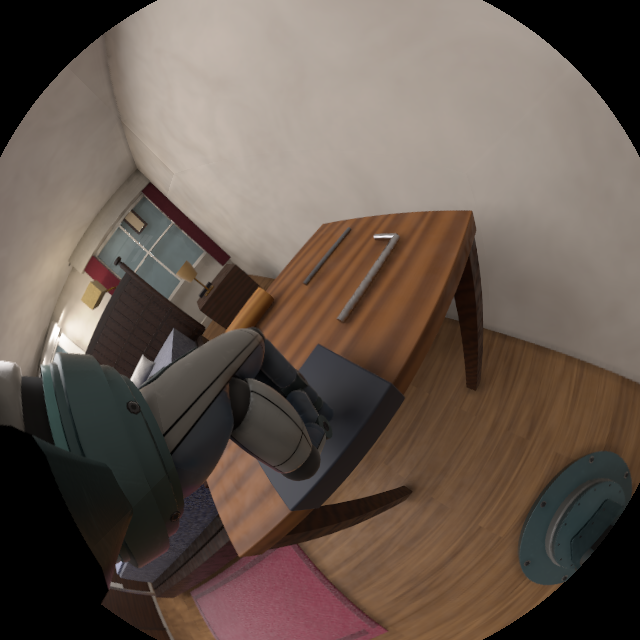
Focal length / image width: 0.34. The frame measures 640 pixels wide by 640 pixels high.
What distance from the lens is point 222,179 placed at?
1109mm

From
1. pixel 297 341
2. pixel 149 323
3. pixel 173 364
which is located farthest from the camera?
pixel 149 323

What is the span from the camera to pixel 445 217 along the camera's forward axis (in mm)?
279

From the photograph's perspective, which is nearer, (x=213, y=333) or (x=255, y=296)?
(x=255, y=296)

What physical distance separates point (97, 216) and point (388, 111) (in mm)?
3768

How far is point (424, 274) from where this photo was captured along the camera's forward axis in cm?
24.8

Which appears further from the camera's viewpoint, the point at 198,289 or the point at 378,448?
the point at 198,289

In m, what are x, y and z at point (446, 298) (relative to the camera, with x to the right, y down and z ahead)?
(0.153, -0.026, 0.230)

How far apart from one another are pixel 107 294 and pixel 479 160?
168.12 inches

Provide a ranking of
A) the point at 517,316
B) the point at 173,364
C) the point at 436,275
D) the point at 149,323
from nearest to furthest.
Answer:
the point at 173,364
the point at 436,275
the point at 517,316
the point at 149,323

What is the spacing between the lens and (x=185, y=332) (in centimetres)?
225.3

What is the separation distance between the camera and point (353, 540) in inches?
23.13

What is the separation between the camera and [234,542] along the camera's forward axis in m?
0.160

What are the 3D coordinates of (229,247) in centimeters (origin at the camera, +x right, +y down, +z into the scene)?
(-124.1, -99.4, 267.6)

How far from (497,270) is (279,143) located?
36.09 inches

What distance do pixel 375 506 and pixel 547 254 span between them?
0.819 meters

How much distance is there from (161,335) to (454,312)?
278.7 cm

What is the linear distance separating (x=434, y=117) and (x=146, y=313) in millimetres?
2796

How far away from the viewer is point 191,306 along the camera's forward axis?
3.237 m

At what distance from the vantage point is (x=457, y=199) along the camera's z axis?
0.453m

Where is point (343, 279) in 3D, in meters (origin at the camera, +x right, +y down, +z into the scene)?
(0.038, -0.066, 0.346)

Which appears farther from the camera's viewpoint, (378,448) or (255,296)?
(378,448)

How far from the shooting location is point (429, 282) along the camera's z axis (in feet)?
0.775
